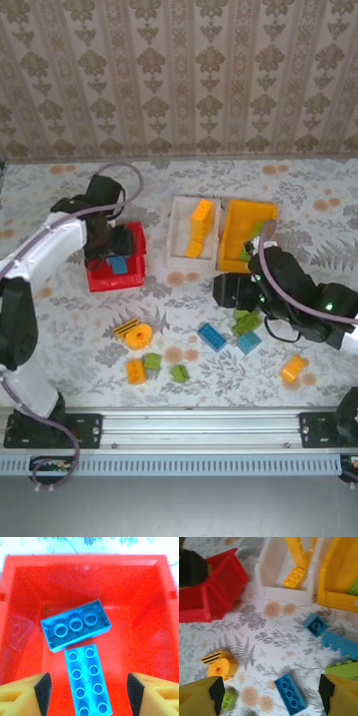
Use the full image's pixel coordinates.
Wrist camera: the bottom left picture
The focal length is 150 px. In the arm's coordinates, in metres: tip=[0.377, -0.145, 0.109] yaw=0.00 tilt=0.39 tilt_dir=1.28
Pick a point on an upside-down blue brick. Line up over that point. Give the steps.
Upside-down blue brick: at (76, 628)
Where the gripper would land: (84, 661)
Error right in the image ≈ -0.006 m
Error up in the image ≈ 0.029 m
Image right, in the arm's axes = (cos(yaw), sin(yaw)) = (cos(0.00), sin(0.00)) = (1.000, 0.000)
Image up, in the arm's axes = (-sin(yaw), cos(yaw)) = (0.000, 1.000)
Move = error right × image right + error up × image up = -0.006 × (1.000, 0.000) + 0.029 × (0.000, 1.000) = (-0.006, 0.029) m
New position = tip + move = (0.377, -0.145) + (-0.006, 0.029) = (0.371, -0.116) m
Distance to move = √((-0.006)² + 0.029²) = 0.030 m
Lined up to begin with (within 0.02 m)? 0.030 ≥ 0.02, so no
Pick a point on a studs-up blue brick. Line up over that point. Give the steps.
Studs-up blue brick: at (87, 680)
Where the gripper would land: (84, 661)
Error right in the image ≈ 0.002 m
Error up in the image ≈ -0.015 m
Image right, in the arm's axes = (cos(yaw), sin(yaw)) = (cos(0.00), sin(0.00)) = (1.000, 0.000)
Image up, in the arm's axes = (-sin(yaw), cos(yaw)) = (0.000, 1.000)
Move = error right × image right + error up × image up = 0.002 × (1.000, 0.000) + (-0.015) × (0.000, 1.000) = (0.002, -0.015) m
New position = tip + move = (0.377, -0.145) + (0.002, -0.015) = (0.379, -0.160) m
Distance to move = √(0.002² + (-0.015)²) = 0.015 m
Lined up to begin with (within 0.02 m)? 0.015 < 0.02, so yes
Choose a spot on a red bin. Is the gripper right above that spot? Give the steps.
Red bin: at (0, 630)
Where the gripper would land: (84, 661)
Error right in the image ≈ -0.061 m
Error up in the image ≈ 0.032 m
Image right, in the arm's axes = (cos(yaw), sin(yaw)) = (cos(0.00), sin(0.00)) = (1.000, 0.000)
Image up, in the arm's axes = (-sin(yaw), cos(yaw)) = (0.000, 1.000)
Move = error right × image right + error up × image up = -0.061 × (1.000, 0.000) + 0.032 × (0.000, 1.000) = (-0.061, 0.032) m
New position = tip + move = (0.377, -0.145) + (-0.061, 0.032) = (0.316, -0.113) m
Distance to move = √((-0.061)² + 0.032²) = 0.069 m
Lined up (within 0.02 m)? 0.069 ≥ 0.02, so no
